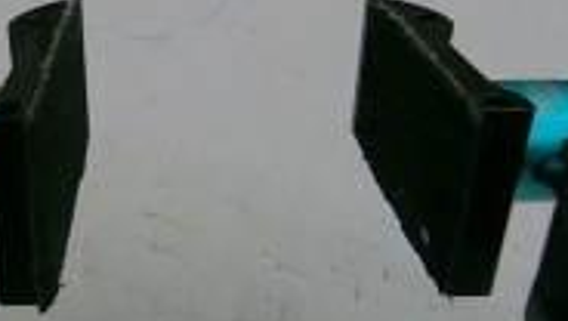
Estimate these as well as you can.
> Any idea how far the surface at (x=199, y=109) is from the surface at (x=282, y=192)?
My estimate is 3.9 cm.
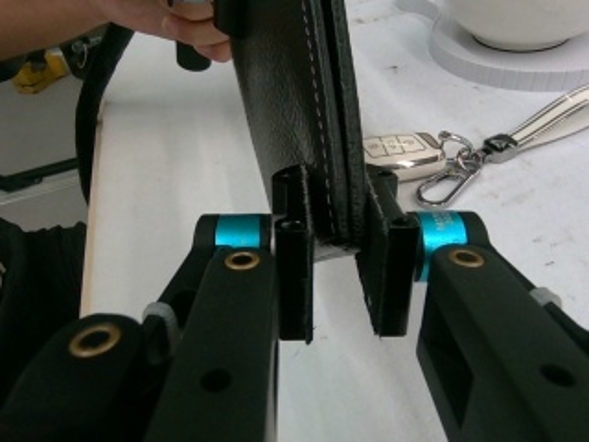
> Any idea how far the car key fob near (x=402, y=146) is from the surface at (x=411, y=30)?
My estimate is 21.4 cm.
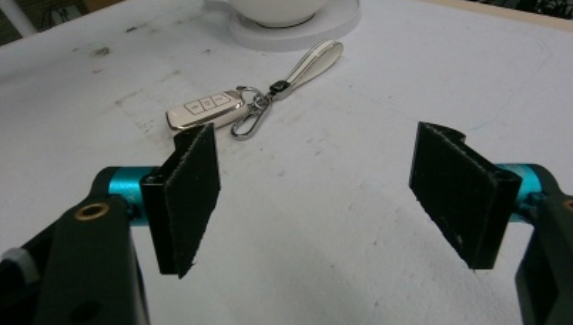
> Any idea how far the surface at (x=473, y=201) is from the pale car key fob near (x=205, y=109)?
My estimate is 22.3 cm.
